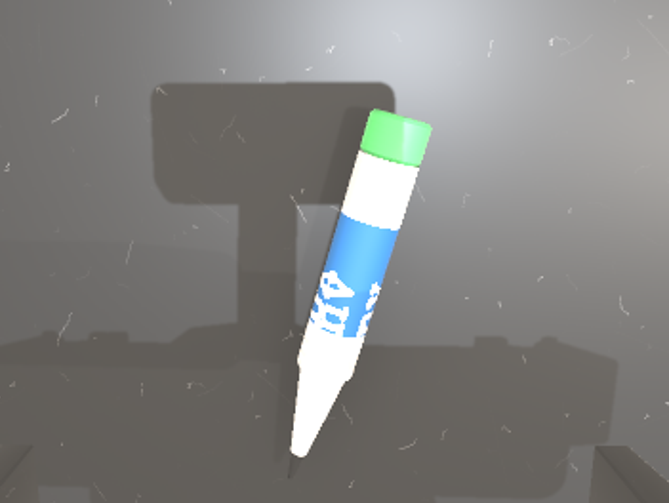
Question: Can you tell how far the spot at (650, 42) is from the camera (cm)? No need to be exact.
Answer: ~18 cm

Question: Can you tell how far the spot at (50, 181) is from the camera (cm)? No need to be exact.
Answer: ~19 cm

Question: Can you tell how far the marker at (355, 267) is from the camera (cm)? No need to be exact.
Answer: ~18 cm

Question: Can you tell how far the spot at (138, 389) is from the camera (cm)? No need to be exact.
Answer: ~21 cm

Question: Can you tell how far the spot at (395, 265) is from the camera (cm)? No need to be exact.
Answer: ~20 cm

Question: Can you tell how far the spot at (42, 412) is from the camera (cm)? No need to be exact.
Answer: ~21 cm

